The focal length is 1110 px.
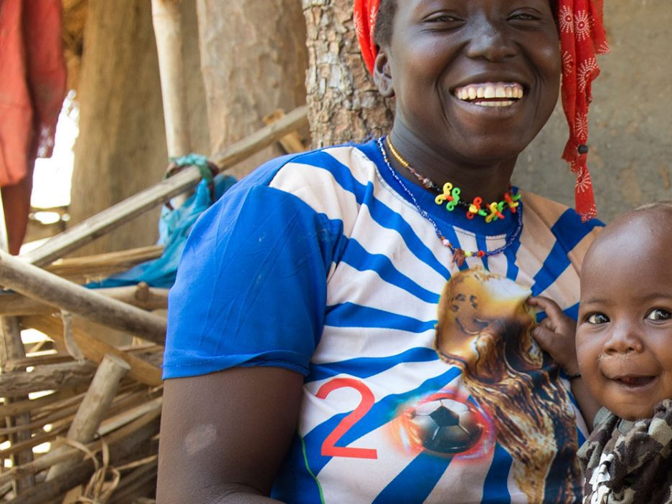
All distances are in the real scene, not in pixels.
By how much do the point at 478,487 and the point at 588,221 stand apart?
80 centimetres

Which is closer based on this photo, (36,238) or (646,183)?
(646,183)

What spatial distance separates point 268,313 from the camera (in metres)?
1.85

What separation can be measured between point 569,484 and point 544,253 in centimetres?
52

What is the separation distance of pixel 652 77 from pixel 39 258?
6.51 feet

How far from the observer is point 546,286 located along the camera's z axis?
7.46ft

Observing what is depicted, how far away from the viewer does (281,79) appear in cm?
413

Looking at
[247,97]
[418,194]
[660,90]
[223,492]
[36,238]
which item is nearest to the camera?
[223,492]

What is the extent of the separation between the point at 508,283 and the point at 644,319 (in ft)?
1.53

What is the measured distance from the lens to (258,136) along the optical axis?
13.0ft

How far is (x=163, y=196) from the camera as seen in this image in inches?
150

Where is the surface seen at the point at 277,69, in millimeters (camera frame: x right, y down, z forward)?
(-215, -670, 4118)

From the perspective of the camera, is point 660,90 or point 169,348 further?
point 660,90

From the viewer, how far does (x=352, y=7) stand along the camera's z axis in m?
2.92

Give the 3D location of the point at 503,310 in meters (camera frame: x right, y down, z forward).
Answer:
(0.33, 0.11, 2.15)

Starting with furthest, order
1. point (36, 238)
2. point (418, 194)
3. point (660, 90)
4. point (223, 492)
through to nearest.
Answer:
1. point (36, 238)
2. point (660, 90)
3. point (418, 194)
4. point (223, 492)

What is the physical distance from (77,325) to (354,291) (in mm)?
1854

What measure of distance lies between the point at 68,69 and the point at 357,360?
5421 millimetres

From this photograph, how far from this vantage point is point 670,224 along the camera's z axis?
70.2 inches

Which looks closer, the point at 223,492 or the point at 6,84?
the point at 223,492

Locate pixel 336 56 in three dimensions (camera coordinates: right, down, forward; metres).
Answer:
(0.00, -0.52, 2.95)

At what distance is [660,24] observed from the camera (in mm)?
3492

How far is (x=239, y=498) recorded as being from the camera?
5.76 ft
